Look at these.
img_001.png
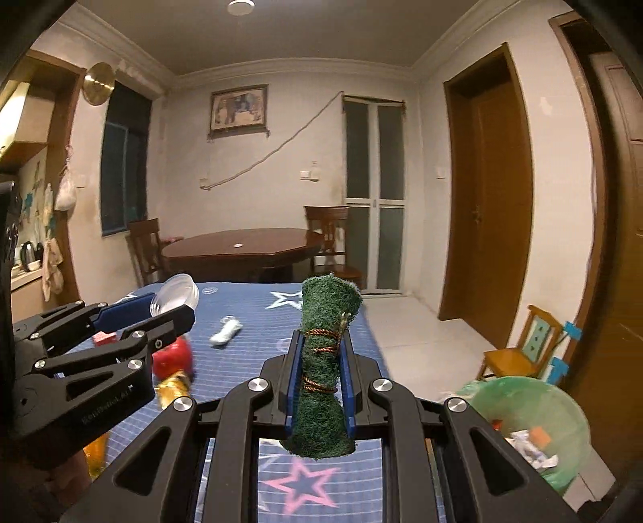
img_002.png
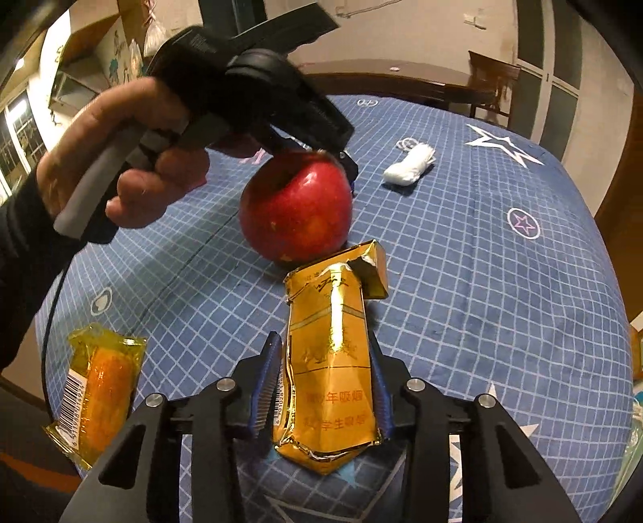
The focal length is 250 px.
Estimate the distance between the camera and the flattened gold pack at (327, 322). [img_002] 0.09 m
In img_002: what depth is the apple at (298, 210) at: 0.13 m
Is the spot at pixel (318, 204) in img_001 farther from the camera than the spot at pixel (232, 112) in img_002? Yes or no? yes
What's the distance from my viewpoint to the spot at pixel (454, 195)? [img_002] 0.22 m
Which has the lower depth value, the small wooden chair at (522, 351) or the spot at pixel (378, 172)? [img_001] the small wooden chair at (522, 351)
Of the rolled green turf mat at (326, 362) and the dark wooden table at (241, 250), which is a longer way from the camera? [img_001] the dark wooden table
